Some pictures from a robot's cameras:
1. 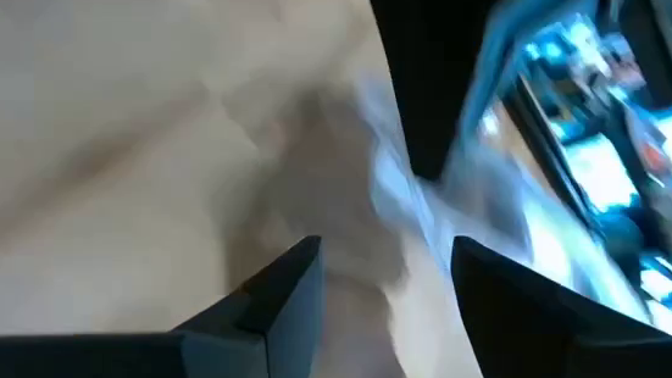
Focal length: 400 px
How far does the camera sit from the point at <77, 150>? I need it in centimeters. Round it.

14

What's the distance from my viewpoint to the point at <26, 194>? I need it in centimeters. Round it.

13

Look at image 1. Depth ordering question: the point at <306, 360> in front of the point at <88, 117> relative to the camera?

yep

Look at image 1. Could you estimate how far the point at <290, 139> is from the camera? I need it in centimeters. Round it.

22

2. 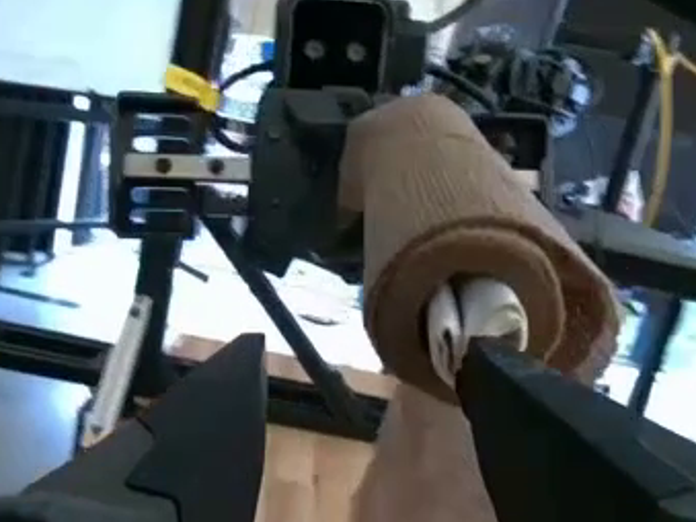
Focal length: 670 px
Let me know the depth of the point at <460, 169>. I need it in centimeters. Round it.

14

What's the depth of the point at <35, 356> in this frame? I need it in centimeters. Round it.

67

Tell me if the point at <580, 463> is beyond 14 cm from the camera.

nope

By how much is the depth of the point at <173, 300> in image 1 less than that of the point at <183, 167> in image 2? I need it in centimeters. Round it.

11

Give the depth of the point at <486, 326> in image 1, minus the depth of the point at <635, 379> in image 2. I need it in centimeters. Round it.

-269

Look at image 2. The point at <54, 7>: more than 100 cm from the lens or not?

yep

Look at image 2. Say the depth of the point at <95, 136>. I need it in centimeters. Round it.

295

